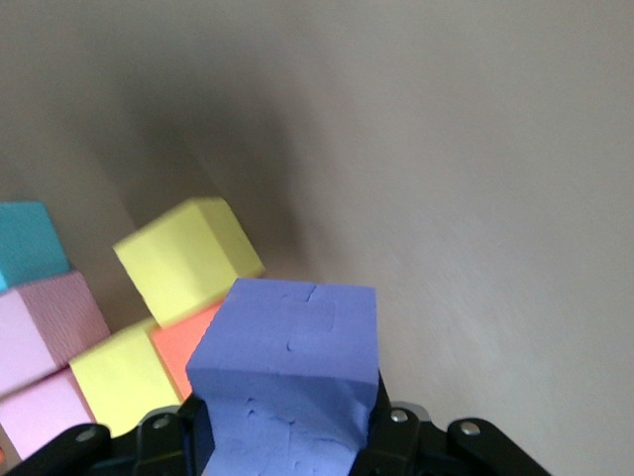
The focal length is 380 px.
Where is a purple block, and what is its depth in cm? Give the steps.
Position in the image: (282, 367)
Endpoints: (189, 377), (377, 377)
Span in pixels = 377 - 189 = 188 px
True span ~ 6.0 cm
Distance = focal length * true span / span in pixels = 380 * 6.0 / 188 = 12.1 cm
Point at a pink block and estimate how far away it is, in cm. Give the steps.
Position in the image: (52, 319)
Endpoints: (18, 287), (57, 369)
Span in pixels = sqrt((57 - 18)**2 + (369 - 287)**2) = 91 px
True span ~ 6.0 cm
Distance = focal length * true span / span in pixels = 380 * 6.0 / 91 = 25.1 cm
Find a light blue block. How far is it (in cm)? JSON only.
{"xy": [32, 252], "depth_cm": 27.7}
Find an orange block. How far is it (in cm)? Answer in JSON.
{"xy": [174, 341], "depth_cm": 24.2}
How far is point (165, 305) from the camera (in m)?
0.24
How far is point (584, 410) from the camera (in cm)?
28.5
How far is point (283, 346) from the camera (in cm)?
13.0
